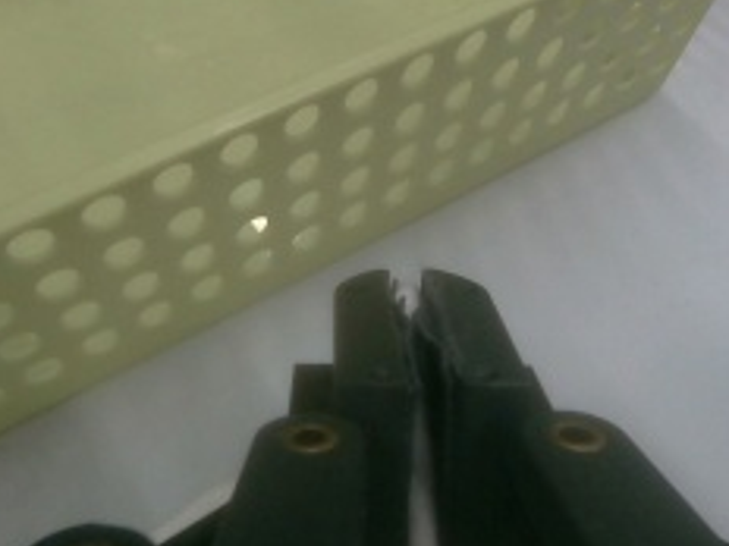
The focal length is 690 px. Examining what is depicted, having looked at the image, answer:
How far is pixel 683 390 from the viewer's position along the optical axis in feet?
0.628

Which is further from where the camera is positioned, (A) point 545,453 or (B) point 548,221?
(B) point 548,221

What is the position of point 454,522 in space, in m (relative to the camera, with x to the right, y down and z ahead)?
(0.010, 0.028, 0.077)

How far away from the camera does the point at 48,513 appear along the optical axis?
168mm

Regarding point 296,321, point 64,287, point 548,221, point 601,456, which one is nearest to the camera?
point 601,456

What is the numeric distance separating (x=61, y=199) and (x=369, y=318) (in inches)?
2.60

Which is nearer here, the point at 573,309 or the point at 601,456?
the point at 601,456

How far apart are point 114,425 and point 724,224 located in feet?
0.640

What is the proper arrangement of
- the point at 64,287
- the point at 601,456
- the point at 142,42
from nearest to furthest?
1. the point at 601,456
2. the point at 64,287
3. the point at 142,42

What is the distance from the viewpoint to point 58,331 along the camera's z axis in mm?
155

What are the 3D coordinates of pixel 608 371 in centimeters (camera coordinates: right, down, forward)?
(6.8, 2.8, 19.3)

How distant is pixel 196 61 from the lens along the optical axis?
25.0 cm

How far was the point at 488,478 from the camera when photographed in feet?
0.250

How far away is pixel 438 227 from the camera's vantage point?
0.715ft

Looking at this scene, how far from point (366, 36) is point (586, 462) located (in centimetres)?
22.3

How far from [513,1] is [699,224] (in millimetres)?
112

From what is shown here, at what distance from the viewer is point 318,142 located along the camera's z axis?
155 millimetres

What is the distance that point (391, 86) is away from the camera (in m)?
0.152

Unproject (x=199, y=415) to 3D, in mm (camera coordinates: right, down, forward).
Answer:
(-45, 39, 183)

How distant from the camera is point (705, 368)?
195mm

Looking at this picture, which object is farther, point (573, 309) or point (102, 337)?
point (573, 309)

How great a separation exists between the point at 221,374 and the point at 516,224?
10.3 cm

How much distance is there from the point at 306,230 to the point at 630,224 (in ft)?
0.350
